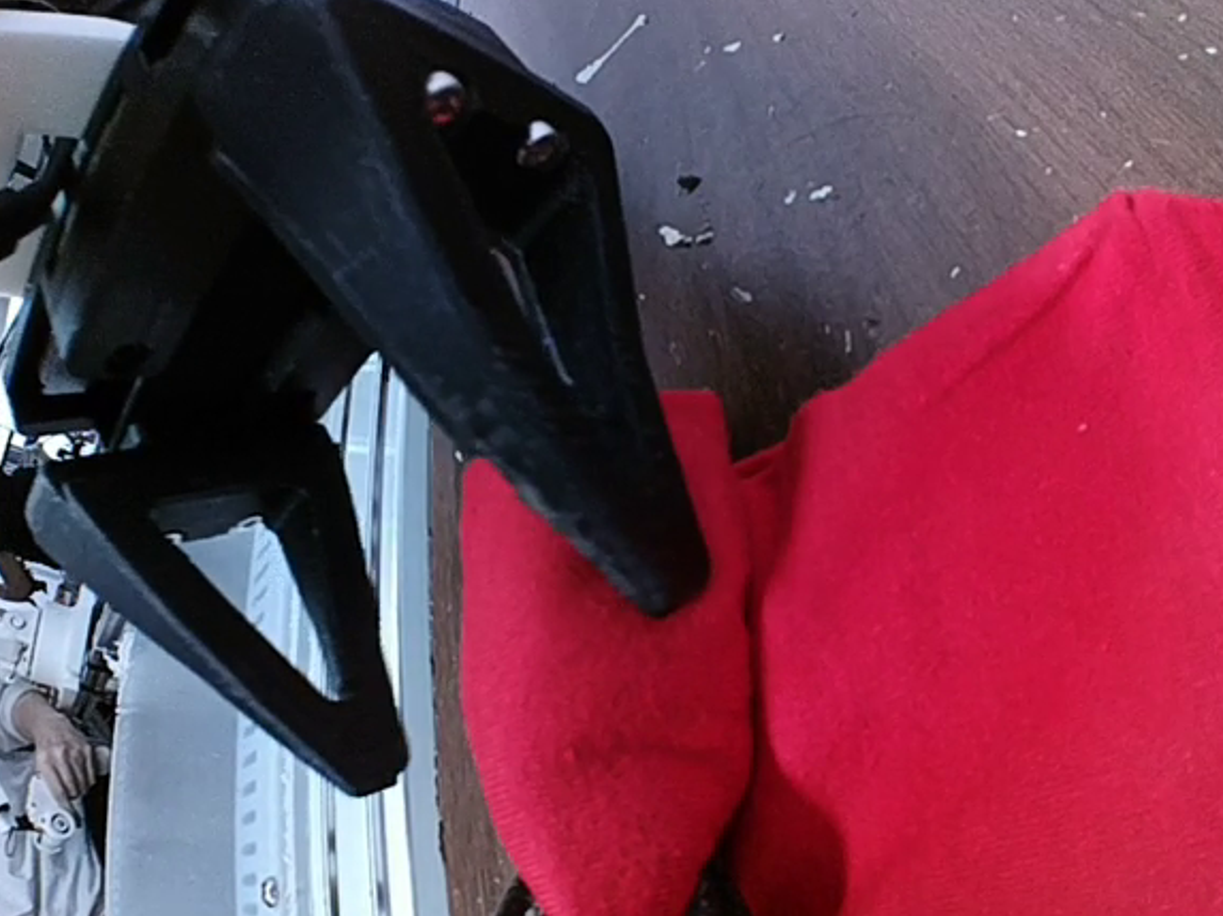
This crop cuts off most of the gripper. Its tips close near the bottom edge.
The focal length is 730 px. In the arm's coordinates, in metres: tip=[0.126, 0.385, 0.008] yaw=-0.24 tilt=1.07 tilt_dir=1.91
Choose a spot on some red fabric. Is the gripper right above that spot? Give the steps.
Red fabric: at (967, 690)
Going straight down, the gripper lands at: (628, 877)
Gap right in the picture ≈ 0.051 m
Gap up in the picture ≈ 0.021 m
Picture right, in the arm's axes = (cos(yaw), sin(yaw)) = (cos(-0.24), sin(-0.24)) = (0.971, -0.238)
Picture up, in the arm's axes = (-sin(yaw), cos(yaw)) = (0.238, 0.971)
Move = gap right × picture right + gap up × picture up = 0.051 × (0.971, -0.238) + 0.021 × (0.238, 0.971) = (0.055, 0.008) m
New position = tip + move = (0.126, 0.385) + (0.055, 0.008) = (0.181, 0.393) m
Distance to move = √(0.055² + 0.008²) = 0.056 m
Lined up (within 0.02 m)? 0.056 ≥ 0.02, so no
